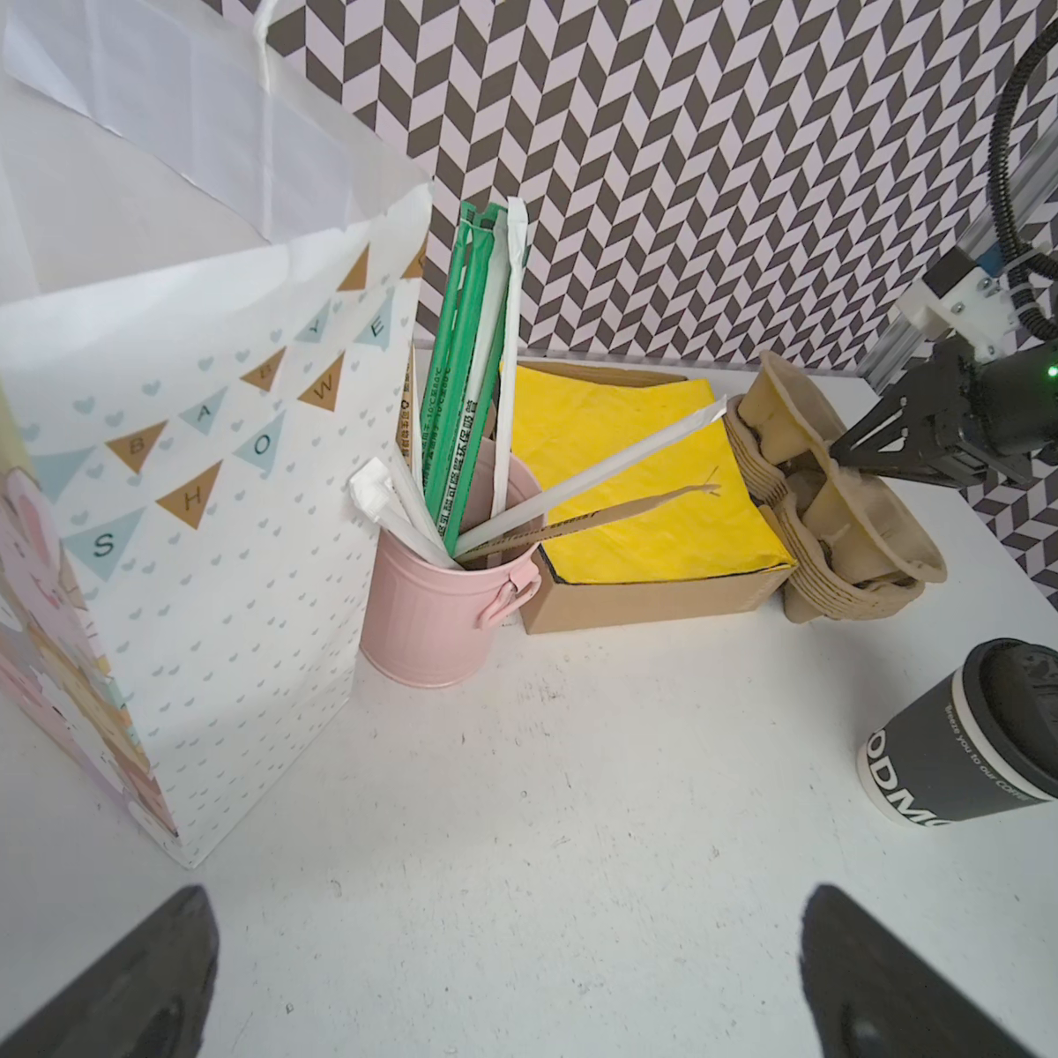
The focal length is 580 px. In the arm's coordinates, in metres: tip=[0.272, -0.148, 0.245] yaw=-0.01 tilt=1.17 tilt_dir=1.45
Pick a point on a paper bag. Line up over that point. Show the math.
Paper bag: pixel (82, 416)
Going straight down, the gripper lands at: (364, 1042)
Gap right in the image ≈ -0.079 m
Gap up in the image ≈ 0.065 m
Image right, in the arm's axes = (cos(yaw), sin(yaw)) = (cos(-0.01), sin(-0.01)) = (1.000, -0.010)
Image up, in the arm's axes = (-sin(yaw), cos(yaw)) = (0.010, 1.000)
Move = gap right · image right + gap up · image up = -0.079 · (1.000, -0.010) + 0.065 · (0.010, 1.000) = (-0.078, 0.066) m
Target = tip + move = (0.272, -0.148) + (-0.078, 0.066) = (0.194, -0.082) m
Distance to move = √((-0.078)² + 0.066²) = 0.102 m
Lined up to begin with (within 0.02 m)? 0.102 ≥ 0.02, so no
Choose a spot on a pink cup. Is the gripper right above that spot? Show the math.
Pink cup: pixel (435, 611)
Going straight down, the gripper lands at: (364, 1042)
Gap right in the image ≈ 0.010 m
Gap up in the image ≈ 0.169 m
Image right, in the arm's axes = (cos(yaw), sin(yaw)) = (cos(-0.01), sin(-0.01)) = (1.000, -0.010)
Image up, in the arm's axes = (-sin(yaw), cos(yaw)) = (0.010, 1.000)
Move = gap right · image right + gap up · image up = 0.010 · (1.000, -0.010) + 0.169 · (0.010, 1.000) = (0.012, 0.169) m
Target = tip + move = (0.272, -0.148) + (0.012, 0.169) = (0.284, 0.021) m
Distance to move = √(0.012² + 0.169²) = 0.169 m
Lined up (within 0.02 m)? 0.169 ≥ 0.02, so no
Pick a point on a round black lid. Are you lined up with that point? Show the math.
Round black lid: pixel (1052, 714)
Going straight down, the gripper lands at: (364, 1042)
Gap right in the image ≈ 0.346 m
Gap up in the image ≈ 0.132 m
Image right, in the arm's axes = (cos(yaw), sin(yaw)) = (cos(-0.01), sin(-0.01)) = (1.000, -0.010)
Image up, in the arm's axes = (-sin(yaw), cos(yaw)) = (0.010, 1.000)
Move = gap right · image right + gap up · image up = 0.346 · (1.000, -0.010) + 0.132 · (0.010, 1.000) = (0.347, 0.129) m
Target = tip + move = (0.272, -0.148) + (0.347, 0.129) = (0.619, -0.019) m
Distance to move = √(0.347² + 0.129²) = 0.370 m
Lined up (within 0.02 m)? 0.370 ≥ 0.02, so no
